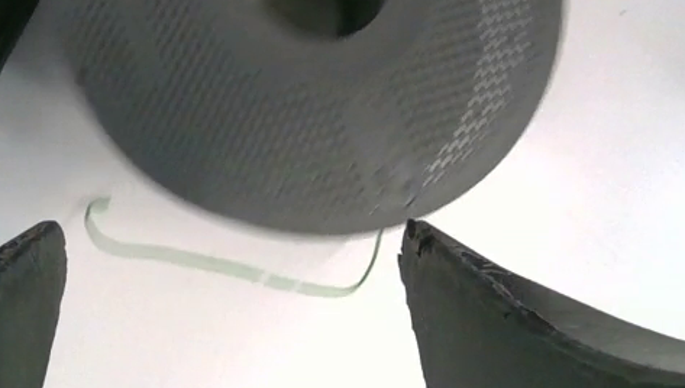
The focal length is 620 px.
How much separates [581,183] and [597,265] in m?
0.042

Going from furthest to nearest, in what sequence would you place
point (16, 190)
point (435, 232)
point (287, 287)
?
point (287, 287)
point (16, 190)
point (435, 232)

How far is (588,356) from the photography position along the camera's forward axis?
3.08 inches

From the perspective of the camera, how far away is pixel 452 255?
4.77 inches

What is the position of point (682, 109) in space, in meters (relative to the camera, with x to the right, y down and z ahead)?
(0.176, -0.045, 0.358)

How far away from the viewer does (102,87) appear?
0.198m

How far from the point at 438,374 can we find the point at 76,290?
0.186m

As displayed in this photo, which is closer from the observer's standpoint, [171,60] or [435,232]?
[435,232]

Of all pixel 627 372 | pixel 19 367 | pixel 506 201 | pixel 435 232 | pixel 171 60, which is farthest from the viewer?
pixel 506 201

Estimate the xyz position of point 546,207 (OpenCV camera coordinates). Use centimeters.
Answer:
(10.0, 0.6, 33.2)

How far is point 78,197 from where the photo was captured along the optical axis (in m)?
0.258

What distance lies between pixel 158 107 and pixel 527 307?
0.146 meters

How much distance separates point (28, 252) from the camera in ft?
0.372

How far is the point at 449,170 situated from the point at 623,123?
0.496ft

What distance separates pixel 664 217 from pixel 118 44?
292 mm

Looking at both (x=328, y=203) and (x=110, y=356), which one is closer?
(x=328, y=203)

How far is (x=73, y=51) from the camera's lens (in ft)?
0.640

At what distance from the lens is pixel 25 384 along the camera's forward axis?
11.3 centimetres

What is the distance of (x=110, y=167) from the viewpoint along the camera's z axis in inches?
10.32

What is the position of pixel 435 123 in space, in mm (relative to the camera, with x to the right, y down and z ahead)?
(33, -26, 238)

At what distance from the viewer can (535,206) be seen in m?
0.330

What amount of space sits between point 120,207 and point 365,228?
0.110m

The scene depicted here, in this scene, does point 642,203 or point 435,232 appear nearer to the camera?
point 435,232
